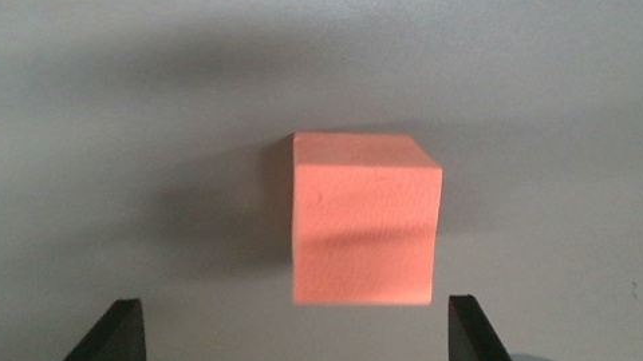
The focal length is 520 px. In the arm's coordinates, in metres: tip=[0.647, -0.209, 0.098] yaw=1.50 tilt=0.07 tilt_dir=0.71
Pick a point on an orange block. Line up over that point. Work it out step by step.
Orange block: pixel (366, 218)
Where the gripper would land: (297, 244)
Error right in the image ≈ 0.027 m
Error up in the image ≈ 0.011 m
Image right, in the arm's axes = (cos(yaw), sin(yaw)) = (cos(1.50), sin(1.50)) = (0.071, 0.997)
Image up, in the arm's axes = (-sin(yaw), cos(yaw)) = (-0.997, 0.071)
Move = error right · image right + error up · image up = 0.027 · (0.071, 0.997) + 0.011 · (-0.997, 0.071) = (-0.009, 0.028) m
Target = tip + move = (0.647, -0.209) + (-0.009, 0.028) = (0.638, -0.181) m
Length of the move = √((-0.009)² + 0.028²) = 0.029 m
Lined up before the move (within 0.02 m)? 0.029 ≥ 0.02, so no
